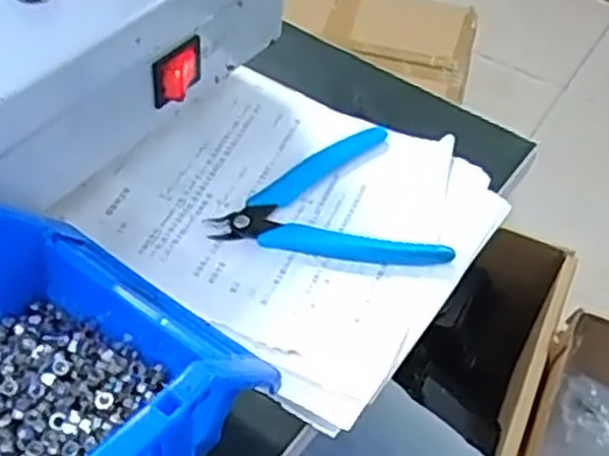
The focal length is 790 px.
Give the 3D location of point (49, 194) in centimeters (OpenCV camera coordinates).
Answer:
(-12.2, -1.6, 38.0)

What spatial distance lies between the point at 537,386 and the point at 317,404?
0.681m

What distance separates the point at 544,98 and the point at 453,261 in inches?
60.88

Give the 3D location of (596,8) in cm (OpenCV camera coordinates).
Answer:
(81.9, -61.2, 227.6)

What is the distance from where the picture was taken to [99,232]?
38.0 cm

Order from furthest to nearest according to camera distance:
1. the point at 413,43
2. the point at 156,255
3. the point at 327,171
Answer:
the point at 413,43 > the point at 327,171 > the point at 156,255

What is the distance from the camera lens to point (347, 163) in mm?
430

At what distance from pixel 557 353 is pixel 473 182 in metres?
0.573

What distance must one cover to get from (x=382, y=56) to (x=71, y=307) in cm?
107.1

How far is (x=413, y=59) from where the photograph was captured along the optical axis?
132.9 cm

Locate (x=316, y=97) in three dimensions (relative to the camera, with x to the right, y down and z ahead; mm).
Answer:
(7, -75, 464)

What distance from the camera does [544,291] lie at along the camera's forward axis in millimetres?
1073

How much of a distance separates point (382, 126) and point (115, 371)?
21.8cm

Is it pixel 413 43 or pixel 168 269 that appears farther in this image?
pixel 413 43

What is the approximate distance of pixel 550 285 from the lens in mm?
1048

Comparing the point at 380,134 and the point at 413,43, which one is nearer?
the point at 380,134

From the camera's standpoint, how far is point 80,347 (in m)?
0.314

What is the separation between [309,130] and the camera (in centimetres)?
44.5

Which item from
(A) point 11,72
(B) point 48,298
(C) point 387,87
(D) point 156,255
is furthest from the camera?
(C) point 387,87

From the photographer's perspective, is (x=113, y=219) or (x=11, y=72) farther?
(x=113, y=219)

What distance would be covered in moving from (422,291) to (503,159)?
0.121m

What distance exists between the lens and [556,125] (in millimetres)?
1877

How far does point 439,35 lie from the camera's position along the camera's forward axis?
154.3 cm
